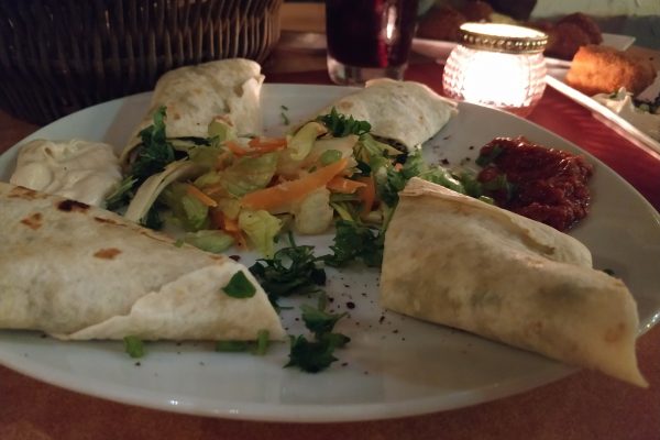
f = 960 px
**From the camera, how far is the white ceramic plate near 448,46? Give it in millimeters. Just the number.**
772

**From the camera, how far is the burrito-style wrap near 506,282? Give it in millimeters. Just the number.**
419

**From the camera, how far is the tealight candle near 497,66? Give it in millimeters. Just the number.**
655

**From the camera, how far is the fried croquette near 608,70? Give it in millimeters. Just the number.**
708

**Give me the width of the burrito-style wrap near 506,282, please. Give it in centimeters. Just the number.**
5.6

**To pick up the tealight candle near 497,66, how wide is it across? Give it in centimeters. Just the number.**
6.9

